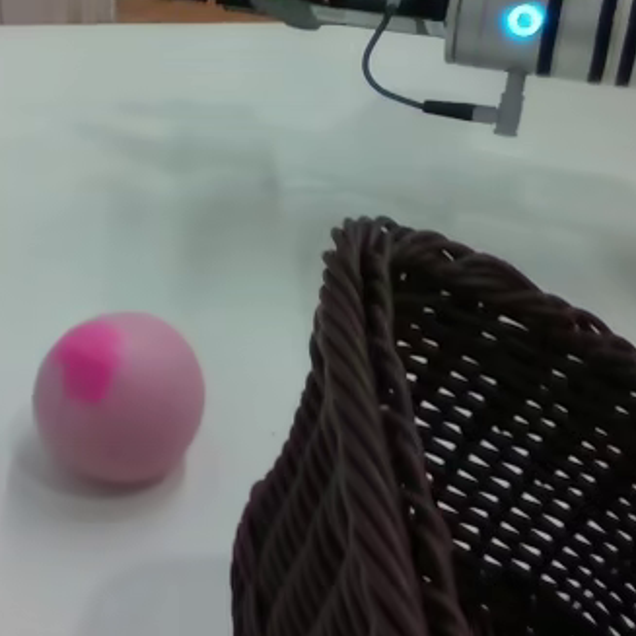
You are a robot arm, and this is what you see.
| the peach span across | 6.3 centimetres |
